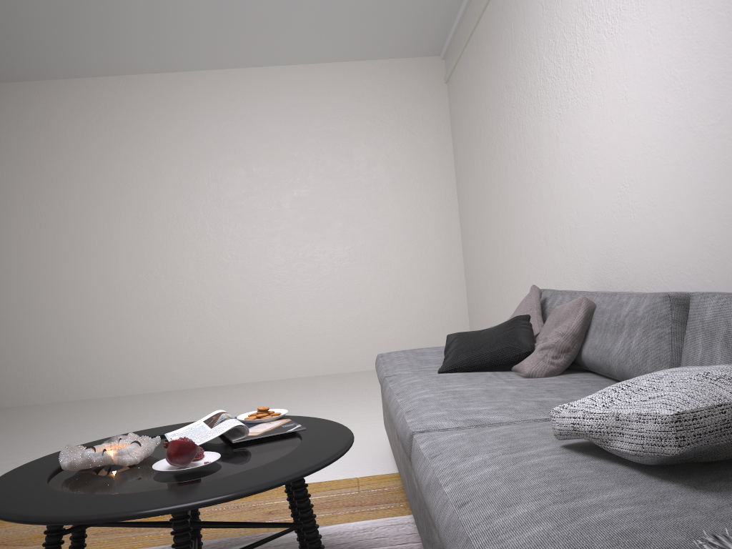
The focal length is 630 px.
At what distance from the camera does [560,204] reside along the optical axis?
12.1 feet

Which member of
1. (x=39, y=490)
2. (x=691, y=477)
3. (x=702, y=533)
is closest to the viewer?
(x=702, y=533)

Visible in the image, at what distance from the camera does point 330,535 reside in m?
2.17

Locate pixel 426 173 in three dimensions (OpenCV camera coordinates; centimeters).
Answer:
(37, -107, 663)

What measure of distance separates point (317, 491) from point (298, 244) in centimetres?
405

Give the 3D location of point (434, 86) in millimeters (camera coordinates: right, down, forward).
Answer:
(458, -1989, 6663)

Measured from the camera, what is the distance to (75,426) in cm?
485

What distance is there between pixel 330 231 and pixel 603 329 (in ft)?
14.8

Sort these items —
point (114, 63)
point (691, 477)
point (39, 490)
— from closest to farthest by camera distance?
point (691, 477), point (39, 490), point (114, 63)

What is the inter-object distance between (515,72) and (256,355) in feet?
12.4

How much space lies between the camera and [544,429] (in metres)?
1.61

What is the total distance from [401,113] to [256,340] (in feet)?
9.15

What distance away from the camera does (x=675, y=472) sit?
1.18 meters

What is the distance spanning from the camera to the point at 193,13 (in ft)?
17.0

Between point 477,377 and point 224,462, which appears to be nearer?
point 224,462

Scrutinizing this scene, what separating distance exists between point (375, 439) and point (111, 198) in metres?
4.26

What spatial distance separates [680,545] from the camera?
872 mm

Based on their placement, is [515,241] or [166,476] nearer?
[166,476]

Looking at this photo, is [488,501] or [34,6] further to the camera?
[34,6]

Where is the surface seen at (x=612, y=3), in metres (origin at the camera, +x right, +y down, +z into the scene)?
(0.98, -1.21, 2.82)

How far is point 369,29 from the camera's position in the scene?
19.1ft

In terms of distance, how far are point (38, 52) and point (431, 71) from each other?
146 inches

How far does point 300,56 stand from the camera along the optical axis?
632 cm
